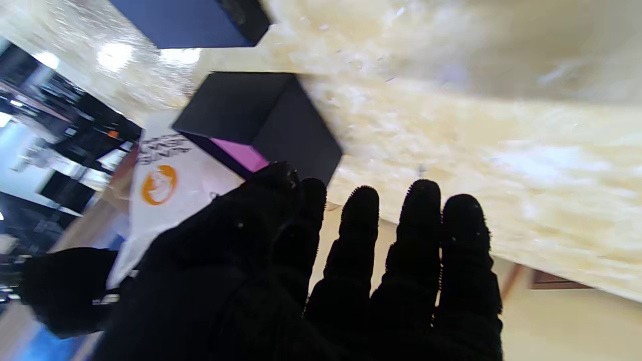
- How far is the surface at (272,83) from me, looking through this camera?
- 24.1 centimeters
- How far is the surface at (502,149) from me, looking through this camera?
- 20.2 centimeters
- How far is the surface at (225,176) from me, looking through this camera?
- 34.8 centimeters
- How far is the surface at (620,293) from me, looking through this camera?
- 32.8 centimeters
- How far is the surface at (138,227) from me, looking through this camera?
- 30.6 centimeters
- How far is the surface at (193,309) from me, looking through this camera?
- 5.2 centimeters
